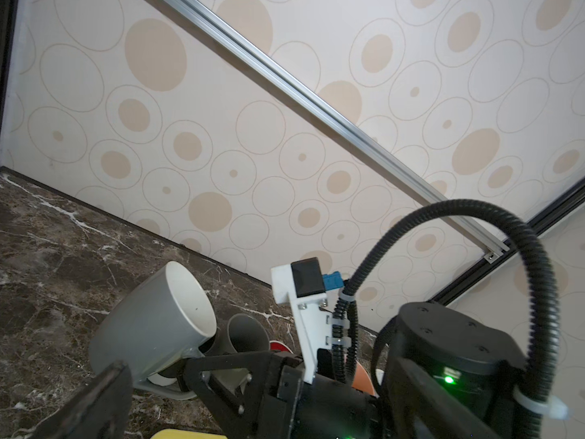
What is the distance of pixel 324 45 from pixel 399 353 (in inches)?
19.92

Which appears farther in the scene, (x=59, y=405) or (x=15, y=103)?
(x=15, y=103)

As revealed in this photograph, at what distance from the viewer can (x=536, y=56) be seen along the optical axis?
23.58 inches

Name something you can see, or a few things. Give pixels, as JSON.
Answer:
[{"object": "grey mug", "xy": [150, 325]}]

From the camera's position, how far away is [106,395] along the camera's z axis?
0.239 feet

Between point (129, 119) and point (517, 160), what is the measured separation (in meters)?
0.884

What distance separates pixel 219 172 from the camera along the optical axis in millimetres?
602

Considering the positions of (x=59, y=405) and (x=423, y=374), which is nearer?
(x=423, y=374)

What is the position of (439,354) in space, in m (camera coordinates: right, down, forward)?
(0.079, 0.070, 0.159)

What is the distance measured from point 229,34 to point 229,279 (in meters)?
0.483

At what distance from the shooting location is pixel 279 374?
197mm

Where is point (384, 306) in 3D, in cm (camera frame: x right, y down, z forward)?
(29.7, 26.8, 93.3)

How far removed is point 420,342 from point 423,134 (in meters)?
0.571

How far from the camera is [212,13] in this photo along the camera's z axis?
428 millimetres

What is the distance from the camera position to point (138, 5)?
1.389ft

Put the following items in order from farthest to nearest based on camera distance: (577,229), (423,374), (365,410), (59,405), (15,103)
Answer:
(577,229), (15,103), (59,405), (365,410), (423,374)

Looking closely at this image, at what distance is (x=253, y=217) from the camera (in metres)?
0.678

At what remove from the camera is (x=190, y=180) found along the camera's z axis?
1.959 ft
